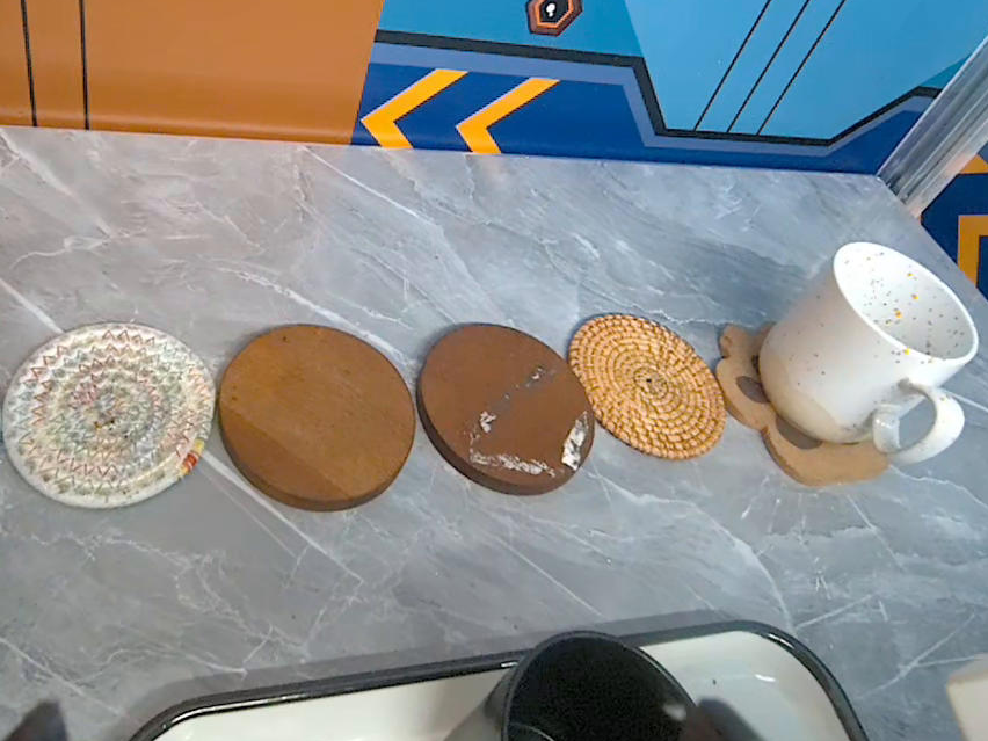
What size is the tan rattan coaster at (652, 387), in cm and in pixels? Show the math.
Real span: about 10.4 cm
Edge pixels: (613, 314), (688, 458)
Span in the image = sqrt((688 - 613)^2 + (458 - 314)^2) = 162 px
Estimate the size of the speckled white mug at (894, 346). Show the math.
Real span: about 12.0 cm
Edge pixels: (816, 436), (947, 287)
Span in the image = sqrt((947 - 816)^2 + (436 - 287)^2) = 198 px
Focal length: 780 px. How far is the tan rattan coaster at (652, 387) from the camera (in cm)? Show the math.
Distance = focal length * real span / span in the image = 780 * 10.4 / 162 = 50.1 cm
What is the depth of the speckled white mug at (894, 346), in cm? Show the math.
Distance = focal length * real span / span in the image = 780 * 12.0 / 198 = 47.3 cm
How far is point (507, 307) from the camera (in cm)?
53.2
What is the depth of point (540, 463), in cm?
44.3
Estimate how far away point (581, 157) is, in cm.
71.1
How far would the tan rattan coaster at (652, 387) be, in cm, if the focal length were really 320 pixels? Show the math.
Distance = focal length * real span / span in the image = 320 * 10.4 / 162 = 20.5 cm
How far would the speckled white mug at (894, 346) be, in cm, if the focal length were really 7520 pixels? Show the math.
Distance = focal length * real span / span in the image = 7520 * 12.0 / 198 = 455.8 cm
